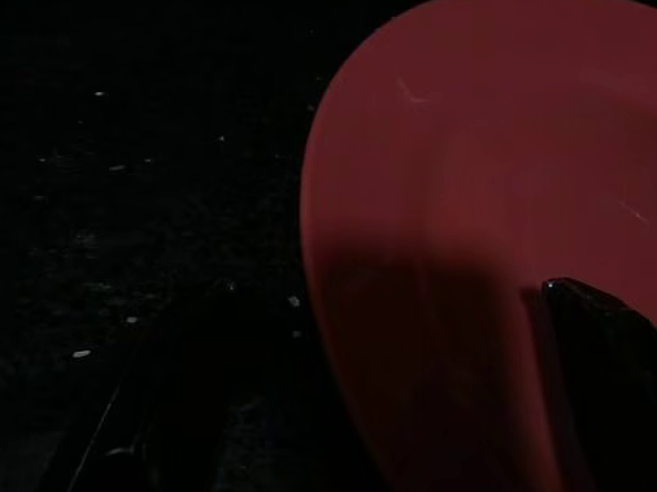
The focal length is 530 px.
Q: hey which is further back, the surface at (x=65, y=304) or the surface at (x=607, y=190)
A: the surface at (x=607, y=190)
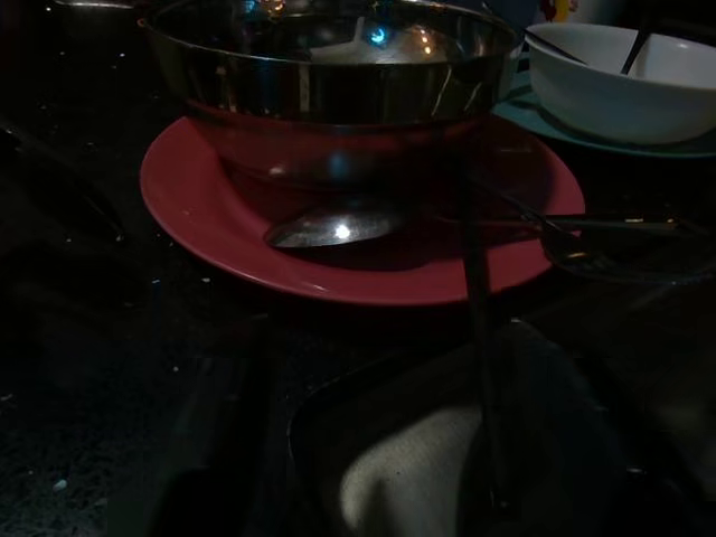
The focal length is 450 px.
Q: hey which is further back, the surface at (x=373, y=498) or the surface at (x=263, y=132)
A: the surface at (x=263, y=132)
